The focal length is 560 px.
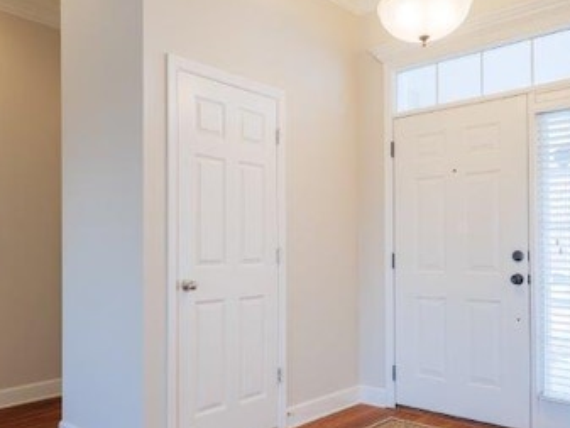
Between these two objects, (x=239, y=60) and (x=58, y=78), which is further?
(x=58, y=78)

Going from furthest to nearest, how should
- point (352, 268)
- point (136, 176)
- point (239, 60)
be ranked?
point (352, 268) > point (239, 60) > point (136, 176)

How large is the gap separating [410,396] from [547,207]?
159 cm

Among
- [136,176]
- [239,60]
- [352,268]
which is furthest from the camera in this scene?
[352,268]

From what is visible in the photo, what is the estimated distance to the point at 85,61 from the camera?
3.24m

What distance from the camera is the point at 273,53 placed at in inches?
142

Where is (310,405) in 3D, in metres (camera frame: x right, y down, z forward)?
(0.17, 1.29, 3.69)

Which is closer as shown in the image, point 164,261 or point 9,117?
point 164,261

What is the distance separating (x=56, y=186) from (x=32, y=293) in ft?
2.86

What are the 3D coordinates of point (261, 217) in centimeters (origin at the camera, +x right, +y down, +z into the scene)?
(-15, 3, 343)

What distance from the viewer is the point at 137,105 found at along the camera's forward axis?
2877 mm

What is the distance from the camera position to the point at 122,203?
2925mm

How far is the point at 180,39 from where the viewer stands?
3049 mm

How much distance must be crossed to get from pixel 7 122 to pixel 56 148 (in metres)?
0.41

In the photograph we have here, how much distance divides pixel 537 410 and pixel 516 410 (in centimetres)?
12

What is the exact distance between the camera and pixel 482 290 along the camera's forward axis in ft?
11.7

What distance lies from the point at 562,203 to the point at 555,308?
621 millimetres

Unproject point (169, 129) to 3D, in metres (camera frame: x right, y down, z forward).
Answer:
(-0.60, -0.44, 2.94)

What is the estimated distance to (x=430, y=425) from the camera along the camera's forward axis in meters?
3.51

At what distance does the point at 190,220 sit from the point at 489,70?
2151 millimetres

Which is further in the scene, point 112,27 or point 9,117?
point 9,117

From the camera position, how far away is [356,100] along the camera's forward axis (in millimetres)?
4279

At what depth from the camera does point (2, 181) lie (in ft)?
13.8
